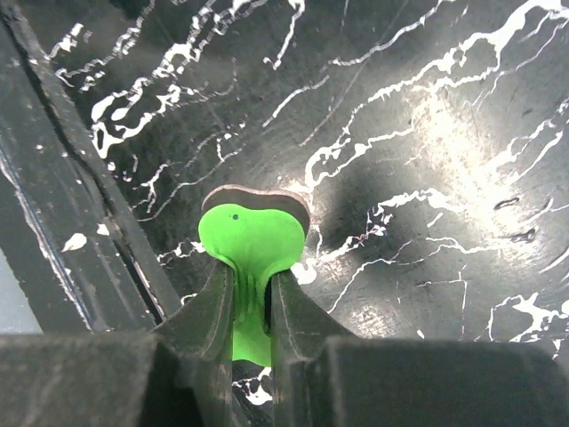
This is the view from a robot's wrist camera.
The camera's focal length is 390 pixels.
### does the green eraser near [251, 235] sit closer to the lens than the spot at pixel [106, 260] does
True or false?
True.

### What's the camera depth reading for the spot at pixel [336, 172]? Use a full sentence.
The z-distance from the camera to the spot at pixel [336, 172] is 10.1 inches.

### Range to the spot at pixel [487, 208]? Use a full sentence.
The estimated depth of the spot at pixel [487, 208] from the camera is 9.2 inches.

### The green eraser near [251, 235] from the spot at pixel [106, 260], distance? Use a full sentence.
The estimated distance from the spot at pixel [106, 260] to the green eraser near [251, 235] is 9.7 inches.

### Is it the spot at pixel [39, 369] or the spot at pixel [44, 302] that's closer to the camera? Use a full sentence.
Between the spot at pixel [44, 302] and the spot at pixel [39, 369], the nearer to the camera turns out to be the spot at pixel [39, 369].

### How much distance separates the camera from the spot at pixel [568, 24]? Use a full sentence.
From where the picture was taken, the spot at pixel [568, 24] is about 8.5 inches away.

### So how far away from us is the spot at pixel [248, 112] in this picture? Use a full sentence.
The range from the camera to the spot at pixel [248, 112] is 10.6 inches.

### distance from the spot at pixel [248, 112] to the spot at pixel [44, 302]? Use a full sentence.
The actual distance between the spot at pixel [248, 112] and the spot at pixel [44, 302] is close to 10.2 inches.

